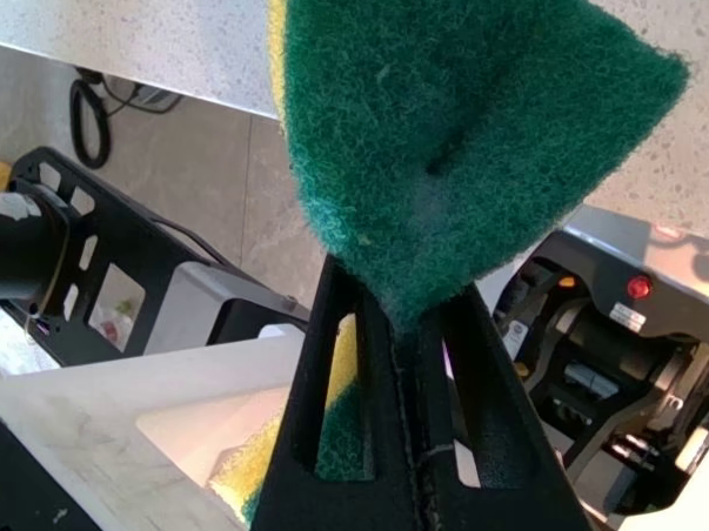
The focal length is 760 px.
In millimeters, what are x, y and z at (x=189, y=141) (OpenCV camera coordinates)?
(-408, -303, 1844)

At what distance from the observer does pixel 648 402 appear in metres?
1.038

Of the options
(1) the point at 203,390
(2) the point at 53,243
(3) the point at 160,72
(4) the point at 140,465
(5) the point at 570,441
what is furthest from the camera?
(5) the point at 570,441

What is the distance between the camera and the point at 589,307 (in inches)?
42.52

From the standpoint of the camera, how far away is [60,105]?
7.088ft

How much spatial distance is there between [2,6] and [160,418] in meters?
0.450

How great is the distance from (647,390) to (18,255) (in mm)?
822

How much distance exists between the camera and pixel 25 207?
23.44 inches

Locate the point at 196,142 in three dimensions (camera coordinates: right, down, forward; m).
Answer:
(-0.387, -0.297, 1.827)

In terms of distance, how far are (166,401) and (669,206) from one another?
24.2 centimetres

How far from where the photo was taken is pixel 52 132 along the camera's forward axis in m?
2.206

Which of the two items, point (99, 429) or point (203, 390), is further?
point (203, 390)

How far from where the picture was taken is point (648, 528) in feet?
3.444

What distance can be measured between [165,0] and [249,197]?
4.107 feet

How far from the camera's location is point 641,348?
1.047 metres

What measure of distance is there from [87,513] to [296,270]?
1.435m

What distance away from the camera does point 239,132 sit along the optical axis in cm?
173.6

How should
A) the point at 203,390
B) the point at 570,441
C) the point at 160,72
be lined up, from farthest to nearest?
1. the point at 570,441
2. the point at 160,72
3. the point at 203,390

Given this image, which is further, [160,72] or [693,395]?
[693,395]

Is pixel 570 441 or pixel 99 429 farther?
pixel 570 441

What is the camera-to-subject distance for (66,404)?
0.312 metres

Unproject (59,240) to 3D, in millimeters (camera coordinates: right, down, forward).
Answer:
(-241, -21, 604)

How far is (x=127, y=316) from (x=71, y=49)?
0.688 ft
